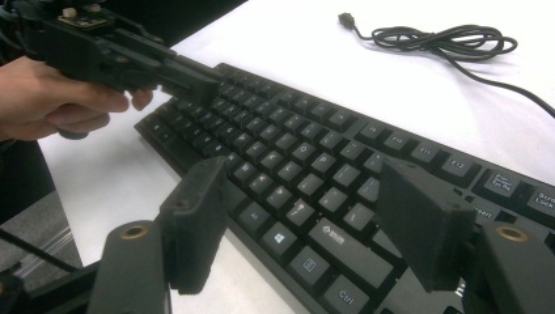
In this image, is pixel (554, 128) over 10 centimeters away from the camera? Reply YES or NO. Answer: YES
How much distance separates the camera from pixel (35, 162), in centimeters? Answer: approx. 106 centimeters
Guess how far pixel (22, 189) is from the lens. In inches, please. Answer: approx. 42 inches
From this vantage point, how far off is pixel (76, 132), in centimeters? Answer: approx. 25 centimeters
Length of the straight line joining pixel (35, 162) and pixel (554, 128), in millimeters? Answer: approx. 1397 millimeters
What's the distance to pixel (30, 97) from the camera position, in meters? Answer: approx. 0.20 meters
